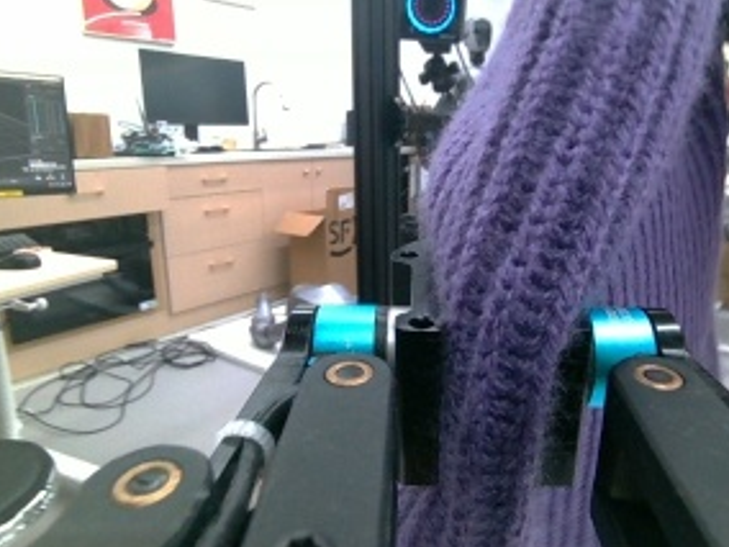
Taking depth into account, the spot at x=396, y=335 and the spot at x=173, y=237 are 2.8 meters apart.
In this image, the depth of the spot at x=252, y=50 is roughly 3.6 meters.
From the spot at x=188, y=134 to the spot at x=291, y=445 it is 3.3 meters.
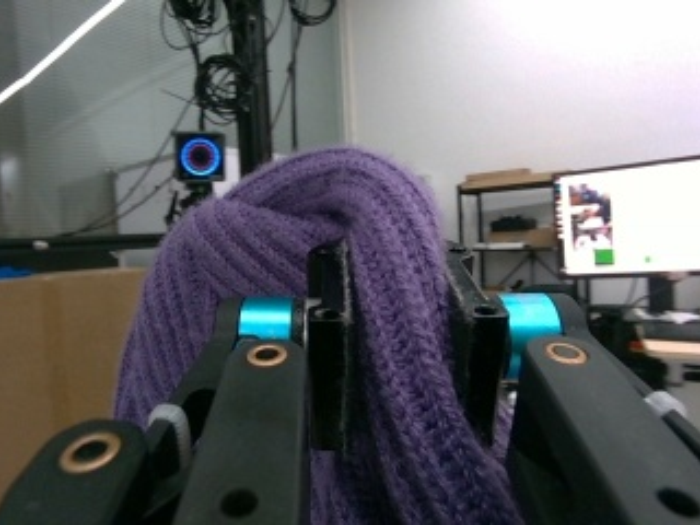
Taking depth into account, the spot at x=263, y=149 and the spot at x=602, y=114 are 2.2 meters apart.
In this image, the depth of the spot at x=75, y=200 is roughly 2.2 meters.
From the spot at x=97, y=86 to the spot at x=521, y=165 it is 2.5 meters.
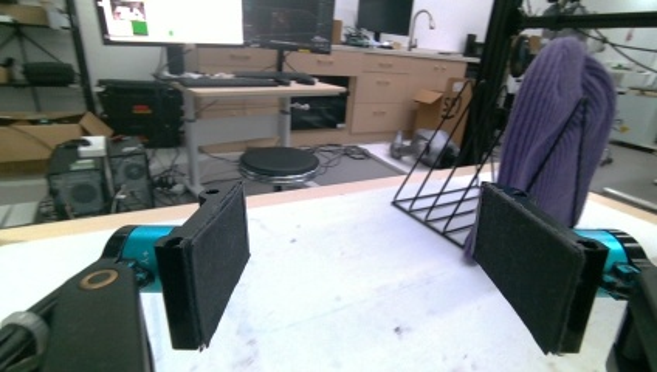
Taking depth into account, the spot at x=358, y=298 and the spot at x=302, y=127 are 2.7 meters apart.
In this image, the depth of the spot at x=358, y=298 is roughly 0.3 meters.
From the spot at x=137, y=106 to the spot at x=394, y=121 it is 2.2 meters.
